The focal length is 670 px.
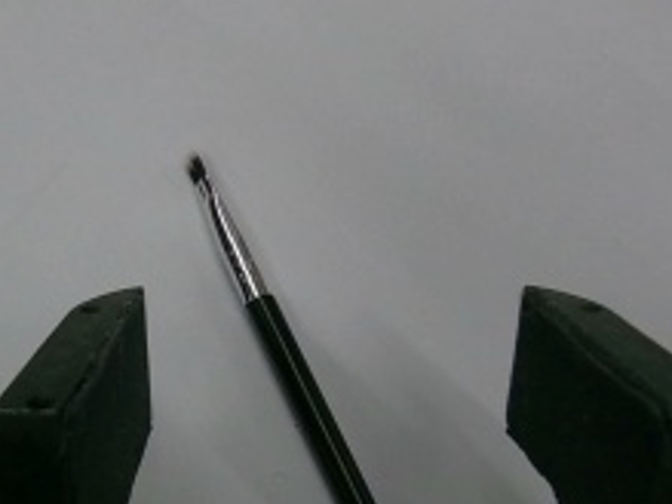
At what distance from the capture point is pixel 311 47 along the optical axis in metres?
0.162

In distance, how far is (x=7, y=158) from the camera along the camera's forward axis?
5.49 inches

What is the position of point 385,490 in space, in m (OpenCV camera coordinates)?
(0.009, 0.043, 0.118)

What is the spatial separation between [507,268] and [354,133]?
0.045 metres

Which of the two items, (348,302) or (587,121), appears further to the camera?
(587,121)

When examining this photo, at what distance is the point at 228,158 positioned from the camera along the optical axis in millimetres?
146

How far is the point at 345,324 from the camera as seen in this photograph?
0.432 feet

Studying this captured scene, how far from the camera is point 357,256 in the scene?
0.139m

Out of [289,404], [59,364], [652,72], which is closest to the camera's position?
[59,364]

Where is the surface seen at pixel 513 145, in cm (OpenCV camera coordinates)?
(3.9, -2.4, 15.6)

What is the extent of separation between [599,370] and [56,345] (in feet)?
0.206

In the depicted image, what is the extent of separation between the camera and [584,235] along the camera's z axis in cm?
14.7

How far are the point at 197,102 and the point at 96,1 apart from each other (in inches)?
1.57

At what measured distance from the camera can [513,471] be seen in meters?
0.123

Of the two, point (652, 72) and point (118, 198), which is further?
point (652, 72)

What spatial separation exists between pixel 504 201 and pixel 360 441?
0.062m

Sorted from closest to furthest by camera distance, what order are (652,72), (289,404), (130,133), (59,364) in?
(59,364) → (289,404) → (130,133) → (652,72)

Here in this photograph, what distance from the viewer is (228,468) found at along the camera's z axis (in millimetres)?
116

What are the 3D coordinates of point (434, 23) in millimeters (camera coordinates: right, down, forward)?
(23, -56, 170)

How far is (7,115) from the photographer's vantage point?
0.144 metres

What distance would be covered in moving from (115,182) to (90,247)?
1.6 cm

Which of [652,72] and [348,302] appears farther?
[652,72]

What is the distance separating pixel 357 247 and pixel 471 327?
0.091 feet
